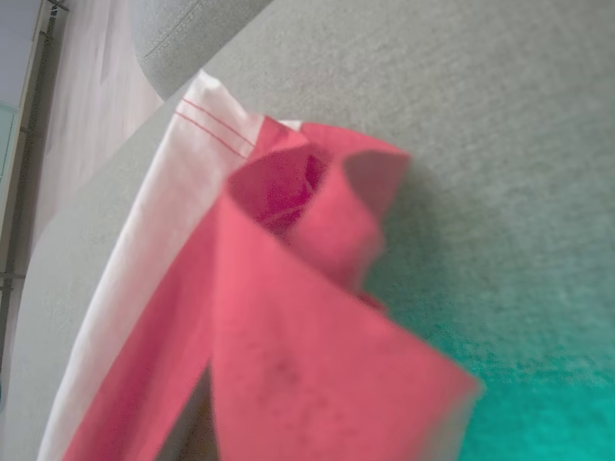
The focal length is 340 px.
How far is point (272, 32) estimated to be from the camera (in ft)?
0.482

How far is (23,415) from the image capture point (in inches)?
10.59

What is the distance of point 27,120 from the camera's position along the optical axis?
76.17 inches

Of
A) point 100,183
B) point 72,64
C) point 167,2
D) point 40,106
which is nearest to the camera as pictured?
point 100,183

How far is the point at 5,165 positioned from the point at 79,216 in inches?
81.41

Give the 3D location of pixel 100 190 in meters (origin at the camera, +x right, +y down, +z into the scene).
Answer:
(-0.159, -0.031, 0.255)

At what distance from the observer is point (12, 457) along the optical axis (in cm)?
26.8

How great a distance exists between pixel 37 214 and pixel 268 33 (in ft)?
7.166

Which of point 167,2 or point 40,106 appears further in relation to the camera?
point 40,106

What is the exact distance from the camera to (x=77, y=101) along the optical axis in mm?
1711

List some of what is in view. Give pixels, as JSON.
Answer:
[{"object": "garment", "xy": [280, 325]}]

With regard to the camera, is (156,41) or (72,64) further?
(72,64)

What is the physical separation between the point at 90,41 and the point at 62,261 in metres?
2.052

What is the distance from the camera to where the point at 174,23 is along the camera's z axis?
0.341 meters

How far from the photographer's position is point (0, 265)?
1666 mm

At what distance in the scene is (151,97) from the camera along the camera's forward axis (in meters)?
1.136

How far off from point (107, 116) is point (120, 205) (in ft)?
4.681

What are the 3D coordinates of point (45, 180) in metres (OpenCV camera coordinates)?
(-1.444, -0.277, 1.805)
